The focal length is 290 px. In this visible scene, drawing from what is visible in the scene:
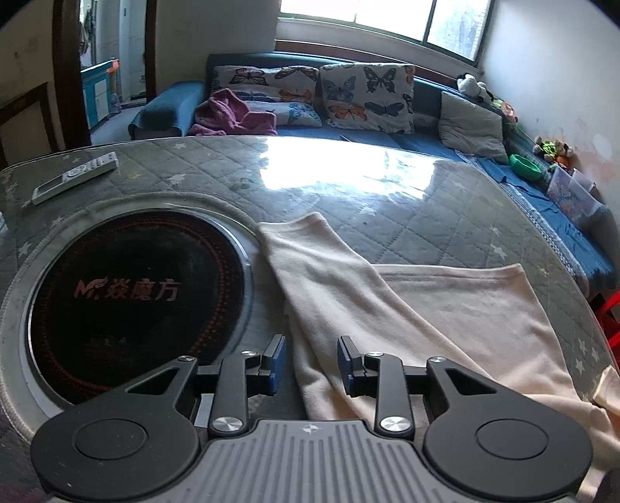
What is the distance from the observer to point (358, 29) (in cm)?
175.1

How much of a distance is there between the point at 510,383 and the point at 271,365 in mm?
217

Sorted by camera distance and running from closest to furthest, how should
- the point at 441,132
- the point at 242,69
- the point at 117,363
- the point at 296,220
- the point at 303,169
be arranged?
the point at 117,363 → the point at 296,220 → the point at 303,169 → the point at 242,69 → the point at 441,132

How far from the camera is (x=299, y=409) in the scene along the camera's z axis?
6.80 inches

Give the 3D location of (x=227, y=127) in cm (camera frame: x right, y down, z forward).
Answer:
(-36.6, -63.0, 111.5)

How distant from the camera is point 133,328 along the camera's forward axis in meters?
0.196

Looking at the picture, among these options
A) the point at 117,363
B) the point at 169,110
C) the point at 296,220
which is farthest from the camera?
the point at 169,110

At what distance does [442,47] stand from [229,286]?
310.1 cm

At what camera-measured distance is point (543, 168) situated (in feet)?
4.828

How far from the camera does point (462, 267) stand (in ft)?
0.974

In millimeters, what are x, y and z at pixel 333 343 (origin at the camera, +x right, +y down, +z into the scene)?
(15, 47, 187)

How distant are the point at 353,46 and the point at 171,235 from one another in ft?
8.173

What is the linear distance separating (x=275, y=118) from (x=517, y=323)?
127.7cm

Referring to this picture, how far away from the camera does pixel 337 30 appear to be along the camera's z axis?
1742 millimetres

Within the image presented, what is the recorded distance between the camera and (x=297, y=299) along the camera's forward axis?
0.686ft

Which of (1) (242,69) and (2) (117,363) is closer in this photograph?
(2) (117,363)

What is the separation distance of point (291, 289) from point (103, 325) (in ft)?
0.532

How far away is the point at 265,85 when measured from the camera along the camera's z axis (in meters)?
1.350

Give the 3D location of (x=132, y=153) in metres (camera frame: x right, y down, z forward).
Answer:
(-0.297, -0.196, 0.384)

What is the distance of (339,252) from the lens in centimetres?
26.7

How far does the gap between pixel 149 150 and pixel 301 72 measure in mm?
1365

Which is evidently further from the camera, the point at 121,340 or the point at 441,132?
the point at 441,132

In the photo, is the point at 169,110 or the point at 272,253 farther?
the point at 169,110
